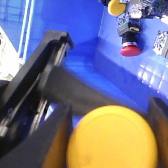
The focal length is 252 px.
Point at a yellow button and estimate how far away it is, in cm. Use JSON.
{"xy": [112, 145], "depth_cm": 10.0}
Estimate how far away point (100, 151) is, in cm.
9.9
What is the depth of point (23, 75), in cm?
17.2
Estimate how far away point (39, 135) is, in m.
0.084
